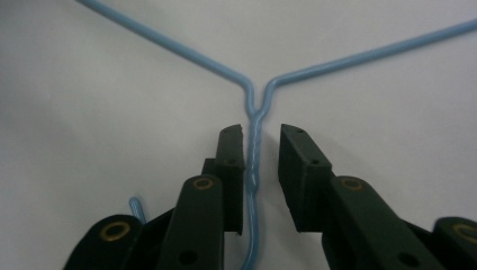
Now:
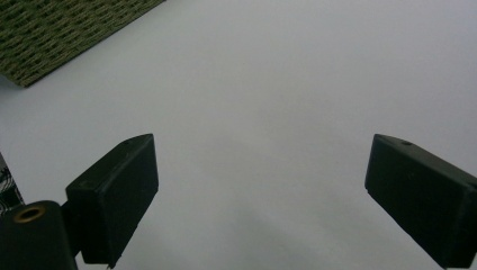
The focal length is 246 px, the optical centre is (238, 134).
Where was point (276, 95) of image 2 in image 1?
[317, 54]
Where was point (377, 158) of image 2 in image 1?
on the gripper
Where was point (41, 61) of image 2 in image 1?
out of view
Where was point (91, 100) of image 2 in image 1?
out of view
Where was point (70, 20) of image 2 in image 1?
out of view
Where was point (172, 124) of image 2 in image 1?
[112, 83]
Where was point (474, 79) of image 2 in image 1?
out of view
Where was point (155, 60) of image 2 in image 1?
out of view
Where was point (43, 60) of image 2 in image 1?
out of view
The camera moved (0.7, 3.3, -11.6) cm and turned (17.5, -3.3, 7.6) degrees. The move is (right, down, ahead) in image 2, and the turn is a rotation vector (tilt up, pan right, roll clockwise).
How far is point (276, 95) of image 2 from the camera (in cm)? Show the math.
Match in image 1: (317, 54)
Lens distortion: small
Without the rotation = (317, 54) rotated by (-17.5, 3.3, -7.6) degrees = (322, 121)
Disparity in x = 322 - 276 = 46 px
Pixels from centre = 322 - 238 = 84 px
Depth = (focal length · move right - pixels from centre · move ahead) / disparity = (246 · 0.7 - 84 · (-11.6)) / 46 = (172.2 - (-974.4)) / 46 = 1146.6 / 46 = 24.9 cm
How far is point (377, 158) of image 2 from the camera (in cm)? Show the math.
Match in image 1: it moves with the camera, so can't triangulate
Estimated depth ≈ 9.0 cm
